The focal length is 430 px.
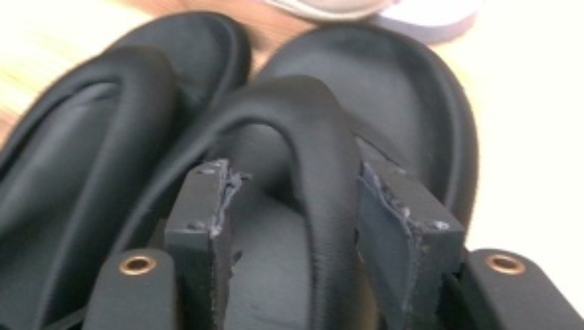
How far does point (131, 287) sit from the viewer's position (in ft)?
0.207

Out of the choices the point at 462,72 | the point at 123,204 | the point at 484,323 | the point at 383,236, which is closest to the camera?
the point at 484,323

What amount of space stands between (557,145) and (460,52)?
6.3 cm

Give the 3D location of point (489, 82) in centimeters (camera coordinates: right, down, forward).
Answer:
(9.0, -3.8, 20.3)

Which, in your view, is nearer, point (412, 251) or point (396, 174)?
point (412, 251)

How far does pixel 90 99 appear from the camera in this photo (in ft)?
0.598

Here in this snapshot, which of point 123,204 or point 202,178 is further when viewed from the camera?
point 123,204

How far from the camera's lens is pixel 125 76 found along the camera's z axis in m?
0.177

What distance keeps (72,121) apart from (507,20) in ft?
0.691

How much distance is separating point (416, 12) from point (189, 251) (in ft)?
0.620

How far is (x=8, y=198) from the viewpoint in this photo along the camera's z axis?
0.577 ft

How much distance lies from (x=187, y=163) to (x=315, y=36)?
0.317 ft

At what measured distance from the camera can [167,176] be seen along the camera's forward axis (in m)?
0.157

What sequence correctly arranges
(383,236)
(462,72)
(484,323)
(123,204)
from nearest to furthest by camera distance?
(484,323), (383,236), (123,204), (462,72)

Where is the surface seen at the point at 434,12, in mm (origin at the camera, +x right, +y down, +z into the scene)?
(69, -74, 215)

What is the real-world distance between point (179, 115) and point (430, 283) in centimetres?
14.3

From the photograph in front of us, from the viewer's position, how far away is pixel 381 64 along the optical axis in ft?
0.643

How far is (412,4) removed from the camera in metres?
0.221

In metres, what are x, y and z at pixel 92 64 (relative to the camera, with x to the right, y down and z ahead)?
(-0.089, -0.045, 0.186)

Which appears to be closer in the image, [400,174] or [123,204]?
[400,174]

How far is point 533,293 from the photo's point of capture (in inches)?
2.55

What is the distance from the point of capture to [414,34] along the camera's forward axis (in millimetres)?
220
